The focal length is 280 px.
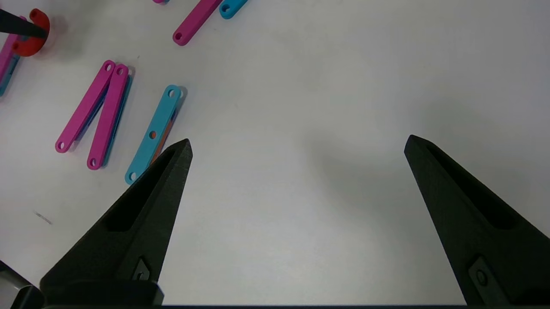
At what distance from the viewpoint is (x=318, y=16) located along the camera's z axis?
11.29 inches

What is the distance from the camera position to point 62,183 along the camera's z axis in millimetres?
344

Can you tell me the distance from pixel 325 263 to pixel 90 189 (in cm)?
28.3

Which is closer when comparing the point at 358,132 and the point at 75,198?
the point at 358,132

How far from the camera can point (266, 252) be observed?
26.1 cm

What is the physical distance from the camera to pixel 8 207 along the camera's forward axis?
362mm

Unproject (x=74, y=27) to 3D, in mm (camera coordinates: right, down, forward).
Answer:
(-278, -179, 381)

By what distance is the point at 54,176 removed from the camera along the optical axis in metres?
0.349

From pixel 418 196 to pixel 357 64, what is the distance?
5.29 inches

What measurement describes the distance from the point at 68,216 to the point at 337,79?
347 mm

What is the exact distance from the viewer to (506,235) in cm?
7.2

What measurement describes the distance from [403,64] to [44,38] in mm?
455

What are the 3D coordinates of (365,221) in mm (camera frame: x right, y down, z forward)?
(77, 55, 243)

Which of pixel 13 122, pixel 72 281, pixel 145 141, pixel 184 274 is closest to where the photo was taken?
pixel 72 281

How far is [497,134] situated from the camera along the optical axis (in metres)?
0.228

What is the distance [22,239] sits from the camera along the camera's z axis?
0.348 meters

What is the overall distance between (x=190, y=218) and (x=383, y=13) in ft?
0.920

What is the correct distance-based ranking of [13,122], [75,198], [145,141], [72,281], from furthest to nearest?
[13,122]
[75,198]
[145,141]
[72,281]

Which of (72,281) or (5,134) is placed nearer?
(72,281)

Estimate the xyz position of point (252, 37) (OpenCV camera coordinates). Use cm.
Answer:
(-2.7, -13.1, 30.4)

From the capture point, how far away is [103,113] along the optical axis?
32.7 cm

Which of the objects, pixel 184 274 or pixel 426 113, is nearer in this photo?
pixel 426 113

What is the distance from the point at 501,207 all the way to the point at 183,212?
0.887 feet
